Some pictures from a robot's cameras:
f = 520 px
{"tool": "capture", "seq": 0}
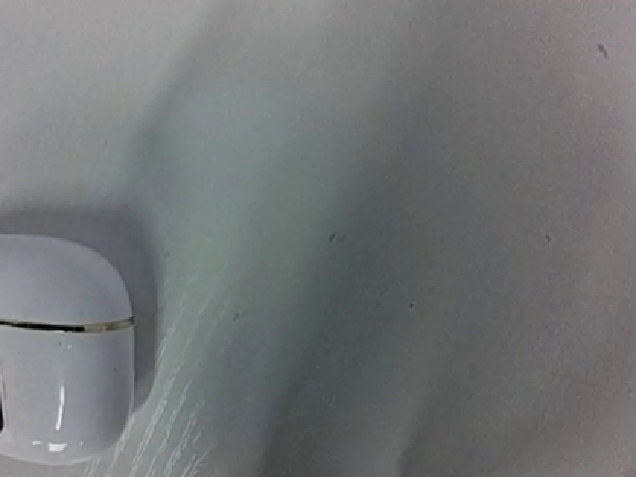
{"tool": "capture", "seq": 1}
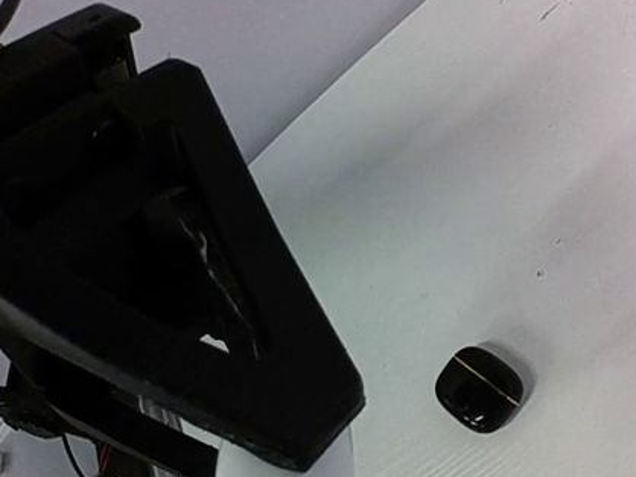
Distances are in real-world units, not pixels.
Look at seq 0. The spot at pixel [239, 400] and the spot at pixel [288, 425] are 11 millimetres apart.
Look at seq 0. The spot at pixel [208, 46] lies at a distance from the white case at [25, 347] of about 67 millimetres.
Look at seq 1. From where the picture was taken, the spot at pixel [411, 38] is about 520 millimetres away.
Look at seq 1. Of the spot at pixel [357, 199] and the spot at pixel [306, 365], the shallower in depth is the spot at pixel [306, 365].
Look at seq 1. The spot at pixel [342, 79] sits 560 millimetres from the camera.
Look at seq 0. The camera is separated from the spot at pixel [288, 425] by 95 millimetres.
